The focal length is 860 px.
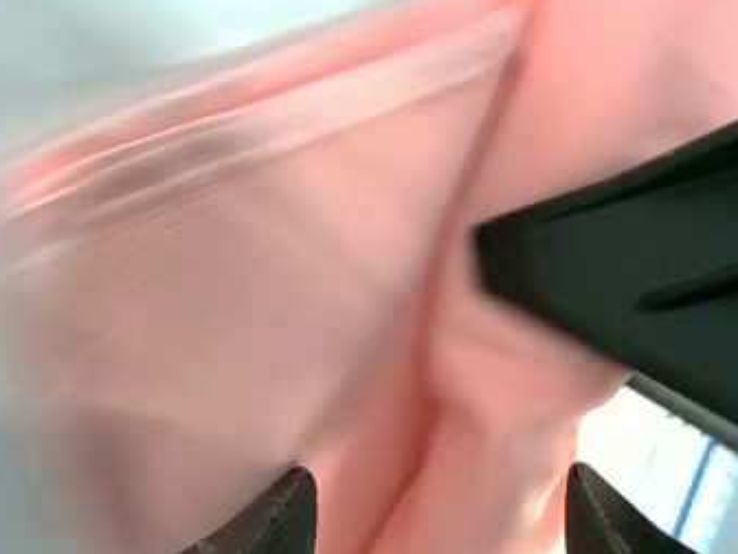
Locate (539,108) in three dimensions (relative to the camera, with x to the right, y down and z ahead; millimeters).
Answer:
(34, -33, 171)

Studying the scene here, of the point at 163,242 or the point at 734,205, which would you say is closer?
the point at 163,242

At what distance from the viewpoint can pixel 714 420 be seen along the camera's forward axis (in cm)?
14.0

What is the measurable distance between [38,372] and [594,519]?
0.074 m

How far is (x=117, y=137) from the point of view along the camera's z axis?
0.369ft

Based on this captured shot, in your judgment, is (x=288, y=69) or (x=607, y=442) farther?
(x=607, y=442)

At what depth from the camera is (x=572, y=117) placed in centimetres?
17.0

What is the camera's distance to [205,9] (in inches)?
4.64

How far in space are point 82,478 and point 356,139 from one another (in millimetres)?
67

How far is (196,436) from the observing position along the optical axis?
0.134 m

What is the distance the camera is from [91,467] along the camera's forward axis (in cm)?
12.1

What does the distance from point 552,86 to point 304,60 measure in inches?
2.34

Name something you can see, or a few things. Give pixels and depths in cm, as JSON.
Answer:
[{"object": "napkin", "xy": [385, 341], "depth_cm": 16.4}]

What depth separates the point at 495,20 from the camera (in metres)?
0.165

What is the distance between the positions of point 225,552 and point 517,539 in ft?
0.302

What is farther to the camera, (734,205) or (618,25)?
(618,25)

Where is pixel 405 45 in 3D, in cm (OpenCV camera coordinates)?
(0.6, -3.8, 14.8)

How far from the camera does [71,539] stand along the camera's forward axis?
12.1 centimetres
